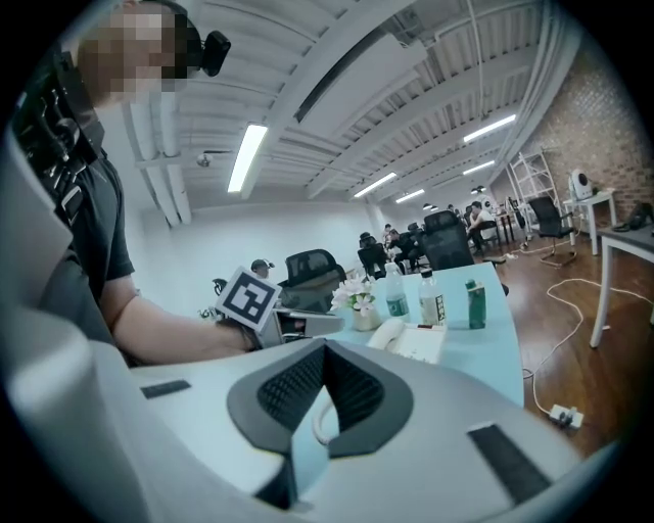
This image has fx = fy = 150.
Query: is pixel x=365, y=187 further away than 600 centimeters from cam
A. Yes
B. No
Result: B
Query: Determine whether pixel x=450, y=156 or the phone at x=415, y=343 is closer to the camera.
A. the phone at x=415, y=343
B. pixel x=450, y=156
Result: A
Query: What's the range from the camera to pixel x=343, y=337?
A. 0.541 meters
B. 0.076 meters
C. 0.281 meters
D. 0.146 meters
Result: A
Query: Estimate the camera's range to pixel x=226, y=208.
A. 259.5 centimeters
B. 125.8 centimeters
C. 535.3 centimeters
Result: A
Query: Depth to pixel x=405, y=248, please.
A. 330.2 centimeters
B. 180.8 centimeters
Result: A
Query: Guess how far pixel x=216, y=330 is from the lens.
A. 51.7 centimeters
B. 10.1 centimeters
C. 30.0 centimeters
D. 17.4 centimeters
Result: D
